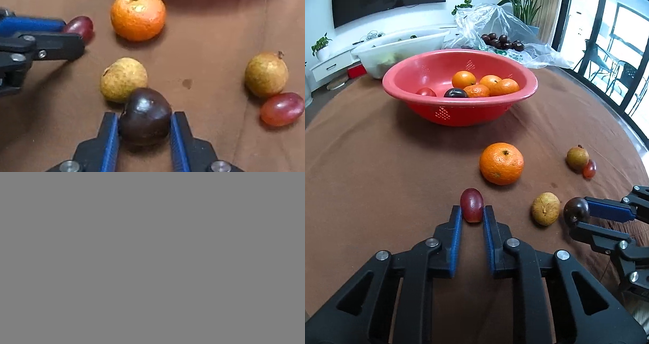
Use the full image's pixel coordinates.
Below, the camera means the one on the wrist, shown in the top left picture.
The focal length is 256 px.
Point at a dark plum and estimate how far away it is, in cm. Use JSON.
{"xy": [145, 117], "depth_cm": 11.7}
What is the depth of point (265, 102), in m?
0.13
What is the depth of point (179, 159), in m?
0.09
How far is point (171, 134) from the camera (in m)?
0.12
